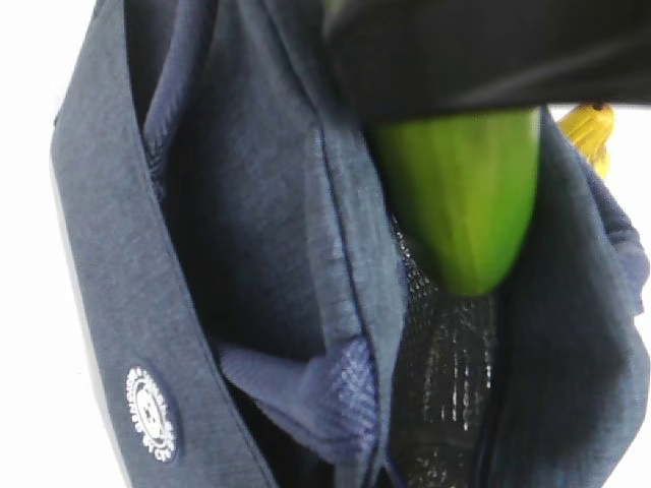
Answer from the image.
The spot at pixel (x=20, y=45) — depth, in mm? 301
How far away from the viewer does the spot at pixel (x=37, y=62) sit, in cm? 30.0
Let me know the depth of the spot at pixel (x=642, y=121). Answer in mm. 482
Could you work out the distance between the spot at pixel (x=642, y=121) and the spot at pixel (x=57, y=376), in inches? 20.6
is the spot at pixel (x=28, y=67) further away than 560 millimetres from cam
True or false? false
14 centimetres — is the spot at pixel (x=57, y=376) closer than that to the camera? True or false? false
